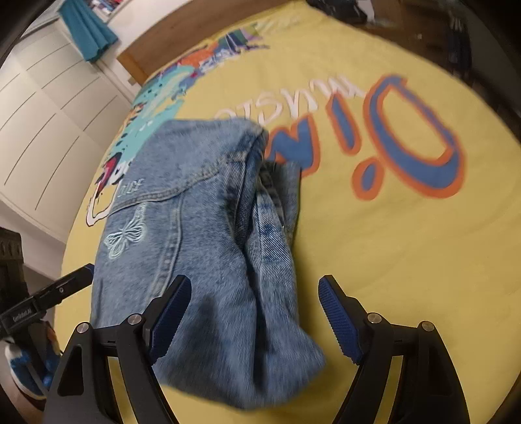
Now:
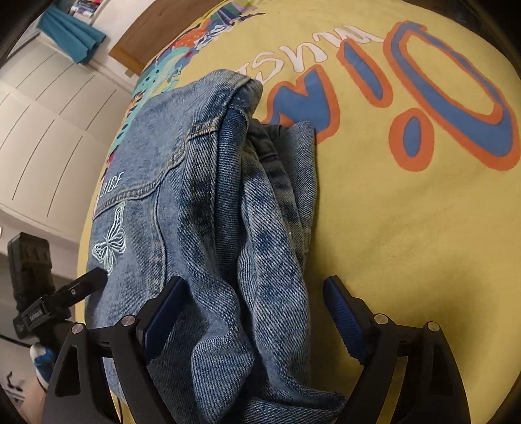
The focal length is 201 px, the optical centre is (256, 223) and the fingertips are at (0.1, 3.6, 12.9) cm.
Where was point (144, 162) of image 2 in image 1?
[164, 173]
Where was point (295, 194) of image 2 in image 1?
[283, 211]
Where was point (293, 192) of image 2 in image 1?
[282, 210]
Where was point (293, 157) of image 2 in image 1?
[284, 187]
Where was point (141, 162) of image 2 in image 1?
[161, 173]
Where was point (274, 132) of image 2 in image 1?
[271, 167]
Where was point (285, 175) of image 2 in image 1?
[278, 198]
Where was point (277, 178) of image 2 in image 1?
[273, 199]
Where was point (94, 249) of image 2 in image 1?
[107, 238]
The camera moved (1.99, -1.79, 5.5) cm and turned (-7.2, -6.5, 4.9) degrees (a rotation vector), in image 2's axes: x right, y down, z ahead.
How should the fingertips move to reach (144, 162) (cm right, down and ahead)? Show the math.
In image 1: (164, 173)
Lens distortion: too large to triangulate
Depth by eye ≈ 13.6 cm
Right of the camera ≈ -8.9 cm
Down from the camera ≈ -4.8 cm
From the fingertips = (right, down, depth) - fingertips = (-8.9, -4.8, 13.6) - (0.1, 3.6, 12.9) = (-9.0, -8.4, 0.7) cm
Between the fingers? no
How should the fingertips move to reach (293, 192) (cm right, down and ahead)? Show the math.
In image 1: (282, 210)
Lens distortion: too large to triangulate
Depth by eye ≈ 11.8 cm
Right of the camera = (x - centre x) × depth / focal length = (293 - 256) × 11.8 / 201 = 2.2 cm
Down from the camera = (y - centre y) × depth / focal length = (192 - 223) × 11.8 / 201 = -1.8 cm
From the fingertips = (right, down, depth) - fingertips = (2.2, -1.8, 11.8) - (0.1, 3.6, 12.9) = (2.1, -5.4, -1.1) cm
Between the fingers? no
